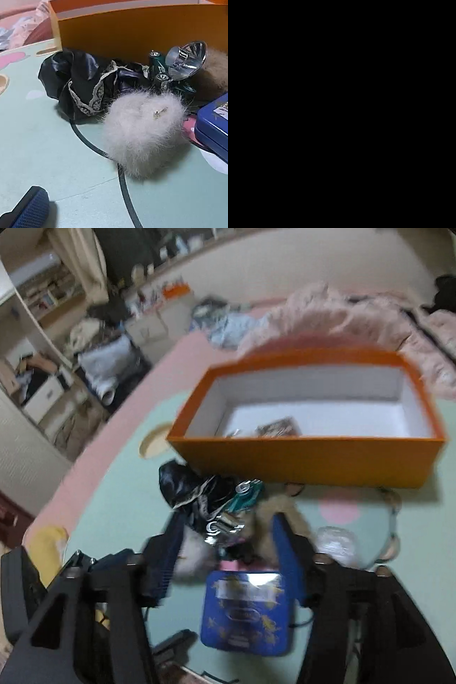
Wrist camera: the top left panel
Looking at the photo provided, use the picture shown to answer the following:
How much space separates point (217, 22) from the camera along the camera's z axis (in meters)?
0.202

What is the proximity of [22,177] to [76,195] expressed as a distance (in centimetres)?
3.9

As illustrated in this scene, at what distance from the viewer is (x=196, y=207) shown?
0.103 m

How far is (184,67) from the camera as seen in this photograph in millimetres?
139

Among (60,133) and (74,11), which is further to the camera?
(74,11)

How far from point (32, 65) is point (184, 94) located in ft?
0.629

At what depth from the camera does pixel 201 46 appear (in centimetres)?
13.8

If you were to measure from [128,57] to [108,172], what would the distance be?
118 millimetres

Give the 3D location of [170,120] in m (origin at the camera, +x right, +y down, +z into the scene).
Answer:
(0.030, 0.003, 0.119)

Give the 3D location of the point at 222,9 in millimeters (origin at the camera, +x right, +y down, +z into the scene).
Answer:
(107, -110, 193)

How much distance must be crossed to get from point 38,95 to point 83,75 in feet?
0.253

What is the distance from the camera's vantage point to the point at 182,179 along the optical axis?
0.387 ft

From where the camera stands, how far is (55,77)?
0.155 metres

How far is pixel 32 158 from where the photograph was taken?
0.143 meters

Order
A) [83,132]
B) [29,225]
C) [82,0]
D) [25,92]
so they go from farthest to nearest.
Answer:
[82,0]
[25,92]
[83,132]
[29,225]

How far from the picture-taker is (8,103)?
0.651 ft

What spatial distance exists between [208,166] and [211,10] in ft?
0.519

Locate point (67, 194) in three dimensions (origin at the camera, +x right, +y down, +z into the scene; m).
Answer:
(-0.027, 0.044, 0.118)

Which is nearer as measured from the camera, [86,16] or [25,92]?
[86,16]

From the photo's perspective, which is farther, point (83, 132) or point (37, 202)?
point (83, 132)

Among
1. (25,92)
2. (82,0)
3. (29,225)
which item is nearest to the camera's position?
(29,225)

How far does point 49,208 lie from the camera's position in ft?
0.367

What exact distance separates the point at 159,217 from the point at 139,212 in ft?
0.036
